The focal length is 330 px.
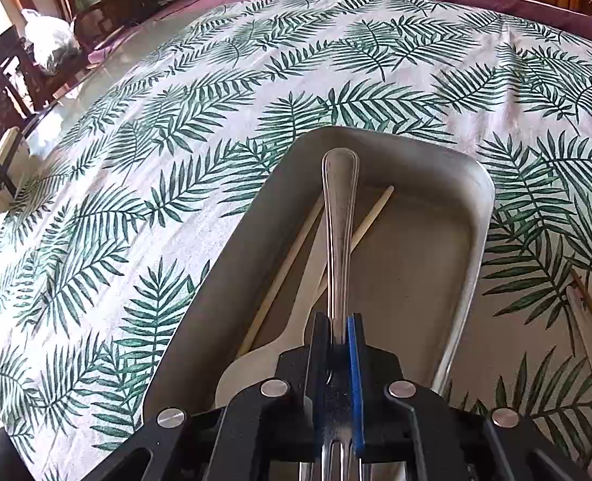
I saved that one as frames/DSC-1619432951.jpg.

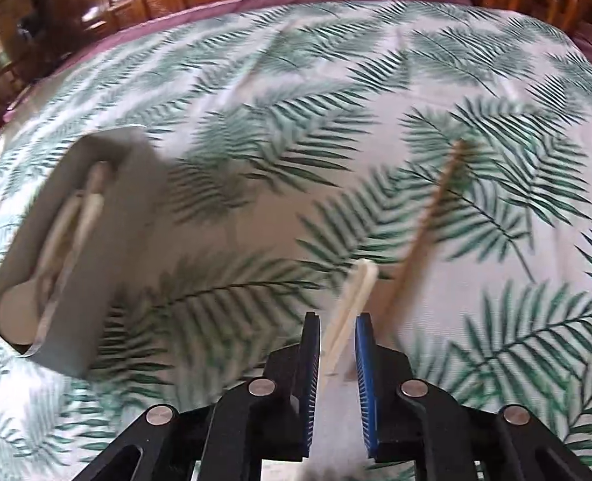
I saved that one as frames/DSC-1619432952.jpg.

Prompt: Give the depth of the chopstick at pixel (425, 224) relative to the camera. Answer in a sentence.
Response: The distance between the camera and the chopstick at pixel (425, 224) comes out to 21.1 centimetres.

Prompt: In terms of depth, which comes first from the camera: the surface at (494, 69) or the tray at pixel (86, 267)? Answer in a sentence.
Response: Between the surface at (494, 69) and the tray at pixel (86, 267), the one that comes first in depth is the tray at pixel (86, 267).

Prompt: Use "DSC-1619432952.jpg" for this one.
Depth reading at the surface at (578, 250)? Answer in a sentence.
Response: The z-distance from the camera to the surface at (578, 250) is 17.3 centimetres.

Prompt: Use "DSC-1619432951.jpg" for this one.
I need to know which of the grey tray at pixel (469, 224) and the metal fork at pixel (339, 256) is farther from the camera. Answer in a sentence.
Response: Comparing the metal fork at pixel (339, 256) and the grey tray at pixel (469, 224), the more distant object is the grey tray.

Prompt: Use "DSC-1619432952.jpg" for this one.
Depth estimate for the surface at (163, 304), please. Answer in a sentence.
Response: The distance between the camera and the surface at (163, 304) comes out to 21.8 centimetres.

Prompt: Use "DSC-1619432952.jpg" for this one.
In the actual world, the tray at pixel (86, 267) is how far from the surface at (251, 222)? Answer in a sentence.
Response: The straight-line distance between the tray at pixel (86, 267) and the surface at (251, 222) is 12.6 centimetres.

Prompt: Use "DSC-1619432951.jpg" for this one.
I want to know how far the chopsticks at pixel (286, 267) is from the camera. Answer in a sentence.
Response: The range from the camera to the chopsticks at pixel (286, 267) is 21.5 centimetres.

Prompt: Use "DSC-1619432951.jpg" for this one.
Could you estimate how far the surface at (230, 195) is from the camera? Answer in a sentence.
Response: The distance between the camera and the surface at (230, 195) comes out to 26.7 centimetres.

